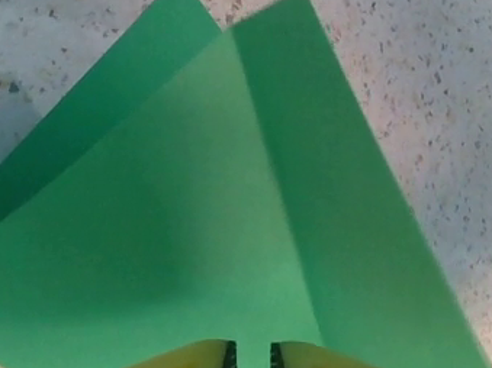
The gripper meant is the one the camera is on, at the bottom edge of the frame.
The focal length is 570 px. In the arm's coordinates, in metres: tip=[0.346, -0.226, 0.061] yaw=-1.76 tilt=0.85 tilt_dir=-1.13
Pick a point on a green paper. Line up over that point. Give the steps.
Green paper: pixel (190, 233)
Going straight down, the gripper lands at: (135, 317)
Gap right in the picture ≈ 0.013 m
Gap up in the picture ≈ 0.017 m
Picture right, in the arm's axes = (cos(yaw), sin(yaw)) = (cos(-1.76), sin(-1.76)) = (-0.188, -0.982)
Picture up, in the arm's axes = (-sin(yaw), cos(yaw)) = (0.982, -0.188)
Move = gap right · picture right + gap up · picture up = 0.013 · (-0.188, -0.982) + 0.017 · (0.982, -0.188) = (0.014, -0.016) m
Target = tip + move = (0.346, -0.226) + (0.014, -0.016) = (0.360, -0.242) m
Length of the move = √(0.014² + (-0.016)²) = 0.021 m
Lined up before the move (within 0.02 m)? 0.021 ≥ 0.02, so no
